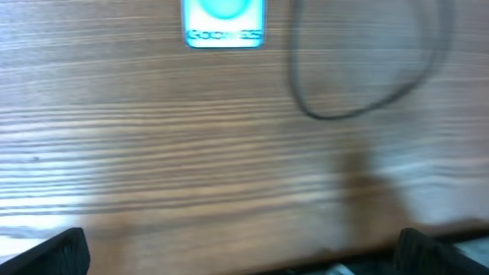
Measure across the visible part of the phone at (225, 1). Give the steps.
True span ~ 7.2 cm
Opposite edges: (182, 1), (264, 1)
Apparent span = 264 - 182 = 82 px
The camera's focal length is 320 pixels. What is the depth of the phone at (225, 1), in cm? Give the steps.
Distance from the camera = focal length * true span / apparent span = 320 * 7.2 / 82 = 28.1 cm
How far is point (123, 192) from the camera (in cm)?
32.4
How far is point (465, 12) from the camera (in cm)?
33.5
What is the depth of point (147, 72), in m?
0.288
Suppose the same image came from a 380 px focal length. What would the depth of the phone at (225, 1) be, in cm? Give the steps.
Distance from the camera = focal length * true span / apparent span = 380 * 7.2 / 82 = 33.4 cm
